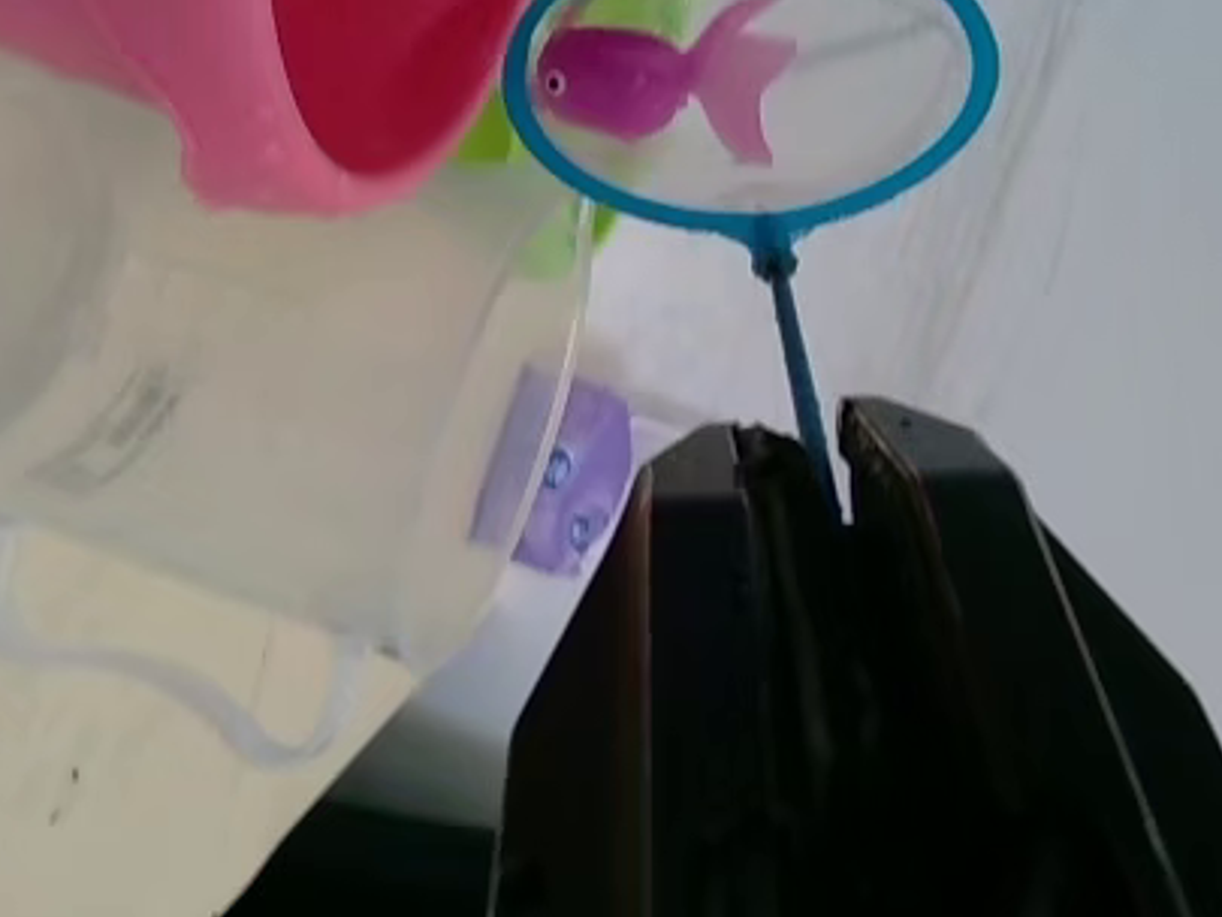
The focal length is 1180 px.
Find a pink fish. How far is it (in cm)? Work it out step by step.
Location: (644, 76)
Edge pixels: (552, 37), (775, 78)
Span in pixels = √((775 − 552)² + (78 − 37)²) = 227 px
Actual span ≈ 3.5 cm
Distance = focal length × actual span / span in pixels = 1180 × 3.5 / 227 = 18.2 cm
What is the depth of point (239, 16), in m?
0.135
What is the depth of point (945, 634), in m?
0.065
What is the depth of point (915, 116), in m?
0.186
